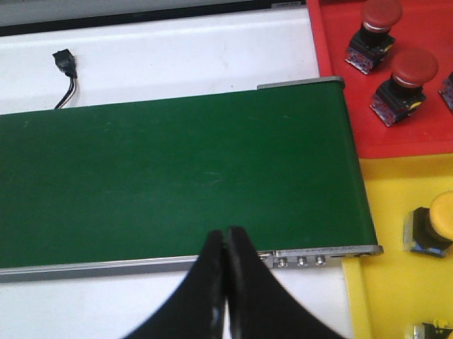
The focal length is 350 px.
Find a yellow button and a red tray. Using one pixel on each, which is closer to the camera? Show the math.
Yellow button: at (442, 215), depth ≈ 25.4 cm
Red tray: at (379, 135), depth ≈ 36.7 cm
Depths: 25.4 < 36.7
Closer: yellow button
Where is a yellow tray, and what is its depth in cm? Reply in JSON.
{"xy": [403, 241], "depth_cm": 31.8}
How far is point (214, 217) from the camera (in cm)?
28.1
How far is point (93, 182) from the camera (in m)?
0.306
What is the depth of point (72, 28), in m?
0.485
